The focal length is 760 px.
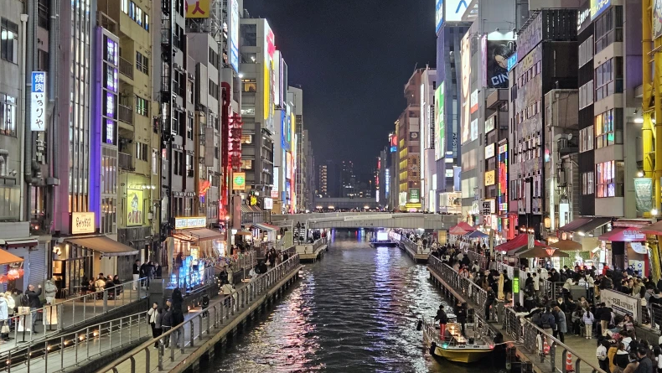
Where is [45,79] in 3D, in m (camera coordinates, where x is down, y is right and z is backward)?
(-5.04, -13.41, -36.04)

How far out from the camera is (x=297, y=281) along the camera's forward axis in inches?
2764

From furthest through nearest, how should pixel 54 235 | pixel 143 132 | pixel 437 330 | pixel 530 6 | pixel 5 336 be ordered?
pixel 530 6 > pixel 143 132 > pixel 54 235 > pixel 437 330 > pixel 5 336

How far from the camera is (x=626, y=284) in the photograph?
34168 mm

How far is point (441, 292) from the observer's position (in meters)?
59.1

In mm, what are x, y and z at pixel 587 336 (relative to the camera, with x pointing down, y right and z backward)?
(5744, 9802, -29000)

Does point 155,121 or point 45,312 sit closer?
point 45,312

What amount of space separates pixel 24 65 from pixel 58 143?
18.4 feet

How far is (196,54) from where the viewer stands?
77.2 meters

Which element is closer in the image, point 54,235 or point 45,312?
point 45,312

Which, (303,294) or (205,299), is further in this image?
(303,294)

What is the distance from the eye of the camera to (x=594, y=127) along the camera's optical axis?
51.3 meters

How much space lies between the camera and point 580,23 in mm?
56086

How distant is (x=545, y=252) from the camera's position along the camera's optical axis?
42100mm

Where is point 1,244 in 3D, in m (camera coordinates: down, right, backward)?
(2.45, -14.01, -32.71)

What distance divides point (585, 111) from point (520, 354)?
1208 inches

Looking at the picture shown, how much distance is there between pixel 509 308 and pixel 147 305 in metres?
17.4

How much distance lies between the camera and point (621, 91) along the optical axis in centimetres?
4680

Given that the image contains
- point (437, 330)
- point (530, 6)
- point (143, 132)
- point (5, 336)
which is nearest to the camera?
point (5, 336)

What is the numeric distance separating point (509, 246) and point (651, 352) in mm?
30421

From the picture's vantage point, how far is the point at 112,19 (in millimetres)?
49327

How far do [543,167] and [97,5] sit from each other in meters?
38.9

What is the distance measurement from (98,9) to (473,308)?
3042 centimetres
